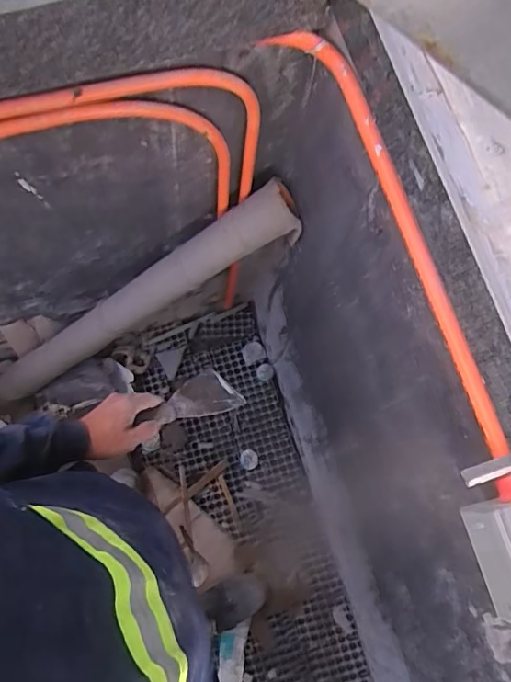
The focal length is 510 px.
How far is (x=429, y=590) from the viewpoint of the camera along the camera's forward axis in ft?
2.73

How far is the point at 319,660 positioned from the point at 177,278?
3.609 feet

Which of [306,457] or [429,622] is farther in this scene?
[306,457]

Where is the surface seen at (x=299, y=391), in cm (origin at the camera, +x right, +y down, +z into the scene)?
(11.2, 14.1, 139.5)

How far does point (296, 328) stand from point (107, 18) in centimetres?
85.2

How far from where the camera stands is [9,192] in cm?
85.4

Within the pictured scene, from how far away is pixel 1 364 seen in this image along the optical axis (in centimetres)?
143.1

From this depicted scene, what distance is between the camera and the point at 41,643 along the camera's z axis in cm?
22.6

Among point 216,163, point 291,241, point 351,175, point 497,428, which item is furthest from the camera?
point 291,241

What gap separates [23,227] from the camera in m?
0.94

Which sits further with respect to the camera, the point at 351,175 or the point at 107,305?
the point at 107,305

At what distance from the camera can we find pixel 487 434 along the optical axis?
0.54 meters

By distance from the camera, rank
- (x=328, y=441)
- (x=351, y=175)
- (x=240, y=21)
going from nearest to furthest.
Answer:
(x=240, y=21) → (x=351, y=175) → (x=328, y=441)

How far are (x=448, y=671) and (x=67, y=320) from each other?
3.817ft

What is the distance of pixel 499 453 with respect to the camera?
0.53m

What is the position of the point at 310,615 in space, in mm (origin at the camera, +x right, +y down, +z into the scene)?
(151, 775, 1397)

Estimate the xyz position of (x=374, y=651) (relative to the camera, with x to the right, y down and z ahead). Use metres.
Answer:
(0.303, 0.802, 1.289)

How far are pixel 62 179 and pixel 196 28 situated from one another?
0.35m

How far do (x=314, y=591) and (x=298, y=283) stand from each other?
861 mm

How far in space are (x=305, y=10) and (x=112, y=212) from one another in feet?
1.61

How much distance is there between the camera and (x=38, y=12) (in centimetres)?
54.5

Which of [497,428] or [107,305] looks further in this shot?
[107,305]

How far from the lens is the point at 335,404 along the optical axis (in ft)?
3.68
